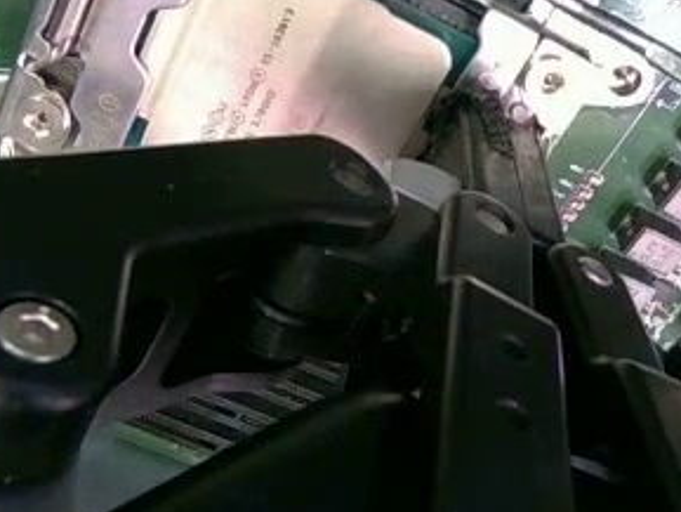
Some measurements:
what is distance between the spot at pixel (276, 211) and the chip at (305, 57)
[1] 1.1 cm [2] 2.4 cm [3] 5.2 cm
3
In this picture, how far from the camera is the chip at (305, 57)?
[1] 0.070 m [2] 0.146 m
2
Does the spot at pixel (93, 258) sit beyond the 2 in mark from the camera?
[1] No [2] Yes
2
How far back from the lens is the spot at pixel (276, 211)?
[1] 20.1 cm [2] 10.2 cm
2
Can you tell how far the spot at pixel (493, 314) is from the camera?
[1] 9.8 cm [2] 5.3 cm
1
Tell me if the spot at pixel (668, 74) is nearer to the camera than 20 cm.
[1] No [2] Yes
2
